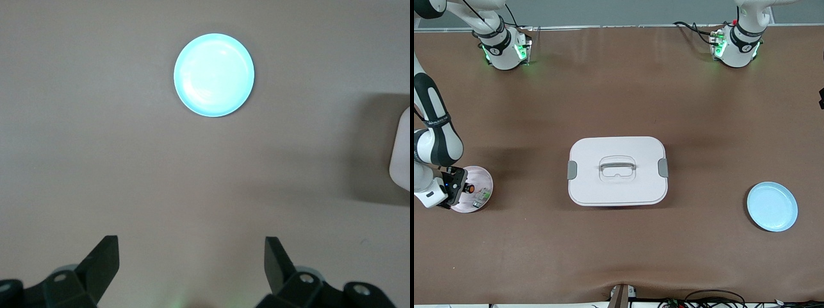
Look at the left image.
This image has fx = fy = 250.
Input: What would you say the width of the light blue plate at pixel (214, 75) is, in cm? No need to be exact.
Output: That'd be about 19 centimetres.
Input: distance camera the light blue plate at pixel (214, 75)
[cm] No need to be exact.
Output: I'd say 58 centimetres.
